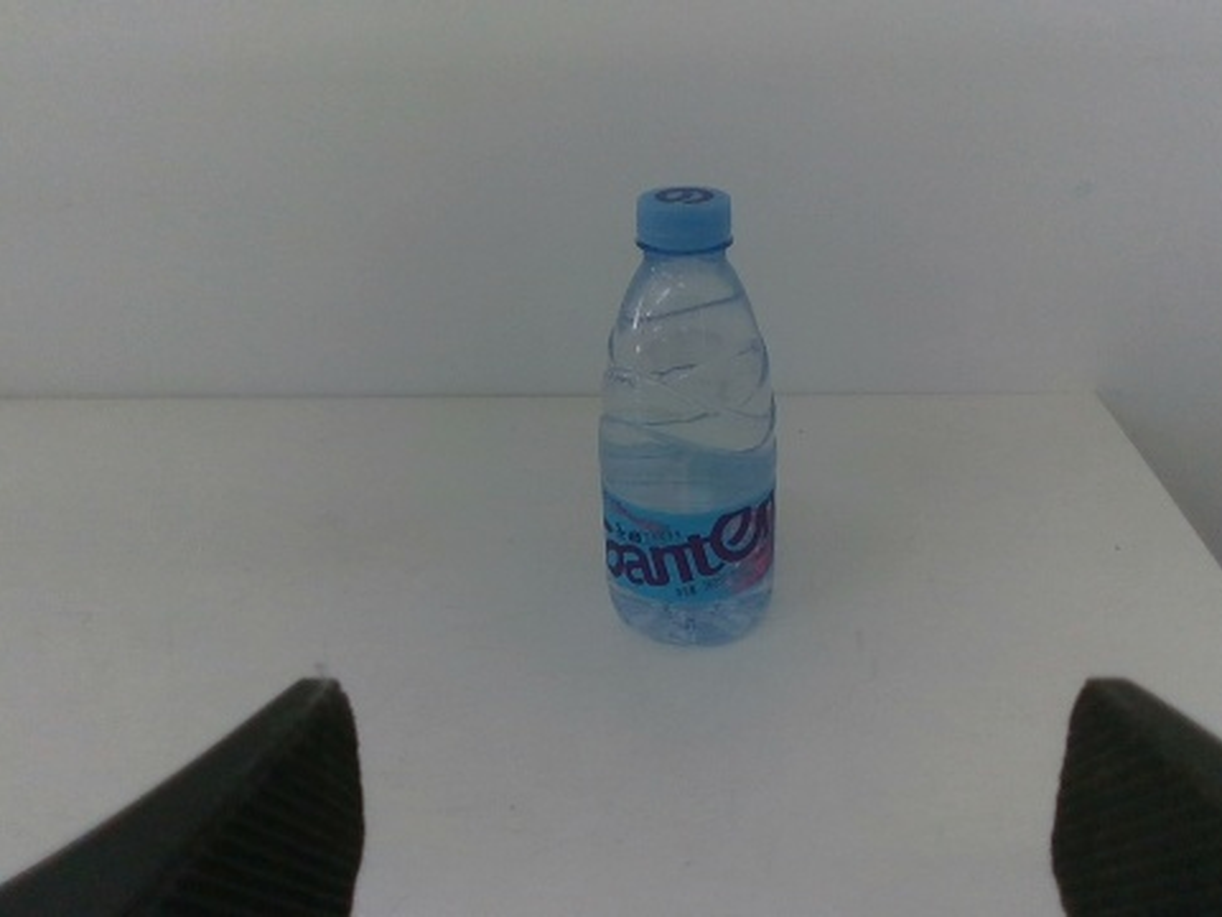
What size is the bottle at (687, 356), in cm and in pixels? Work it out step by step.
Actual span ≈ 16.7 cm
Edge pixels: (687, 187), (687, 643)
Span in pixels = 643 - 187 = 456 px
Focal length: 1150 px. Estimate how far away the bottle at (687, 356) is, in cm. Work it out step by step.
Depth = focal length × actual span / span in pixels = 1150 × 16.7 / 456 = 42.1 cm
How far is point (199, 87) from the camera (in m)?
0.584
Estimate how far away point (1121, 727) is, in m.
0.104
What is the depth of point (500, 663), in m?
0.434
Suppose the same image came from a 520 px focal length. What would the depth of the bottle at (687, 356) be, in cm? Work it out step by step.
Depth = focal length × actual span / span in pixels = 520 × 16.7 / 456 = 19.0 cm
